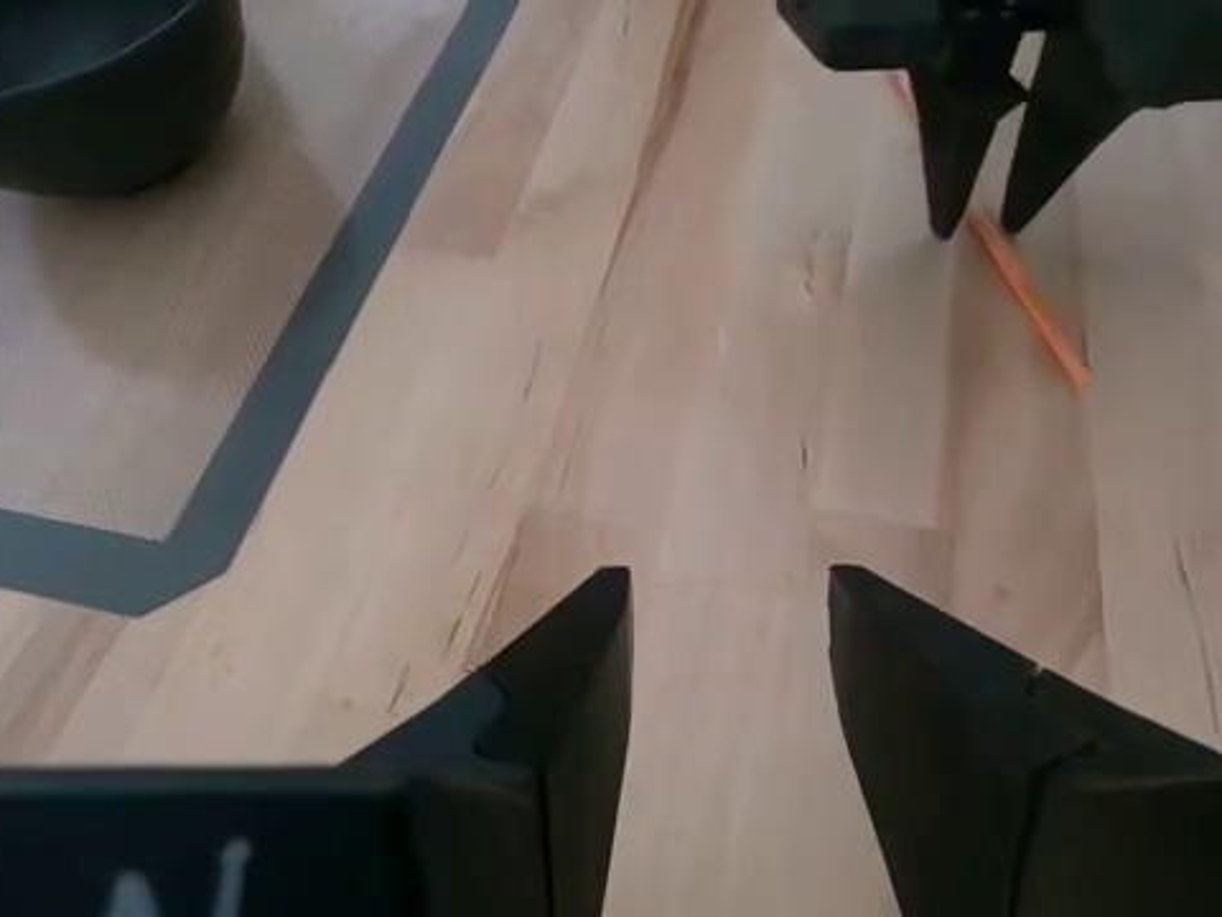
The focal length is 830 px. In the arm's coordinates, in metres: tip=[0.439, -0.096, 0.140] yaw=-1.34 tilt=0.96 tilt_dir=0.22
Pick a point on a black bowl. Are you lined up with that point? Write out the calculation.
Black bowl: pixel (57, 98)
Spot straight below the gripper: (691, 831)
Error right in the picture ≈ -0.213 m
Error up in the picture ≈ 0.212 m
Picture right, in the arm's axes = (cos(yaw), sin(yaw)) = (cos(-1.34), sin(-1.34)) = (0.229, -0.973)
Picture up, in the arm's axes = (-sin(yaw), cos(yaw)) = (0.973, 0.229)
Move = error right · picture right + error up · picture up = -0.213 · (0.229, -0.973) + 0.212 · (0.973, 0.229) = (0.157, 0.256) m
New position = tip + move = (0.439, -0.096) + (0.157, 0.256) = (0.596, 0.160) m
Distance to move = √(0.157² + 0.256²) = 0.300 m
Lined up (within 0.02 m)? 0.300 ≥ 0.02, so no
